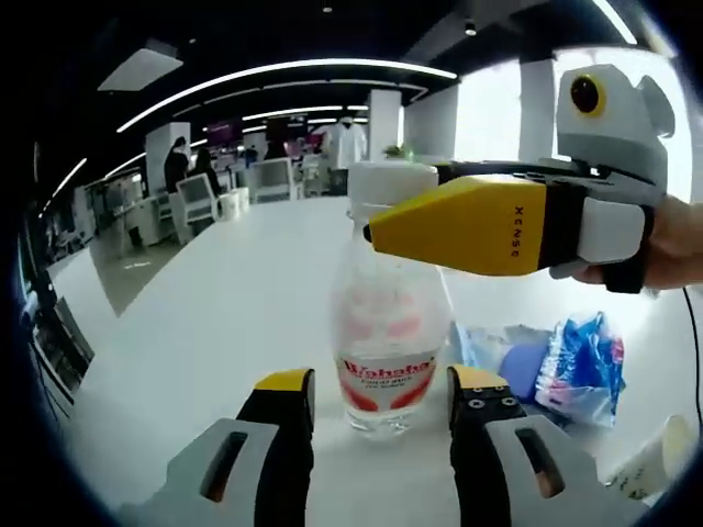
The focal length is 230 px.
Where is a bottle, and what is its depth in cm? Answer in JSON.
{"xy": [391, 312], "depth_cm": 8.1}
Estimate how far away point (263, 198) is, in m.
2.210
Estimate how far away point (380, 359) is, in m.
0.086
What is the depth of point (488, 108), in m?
2.646
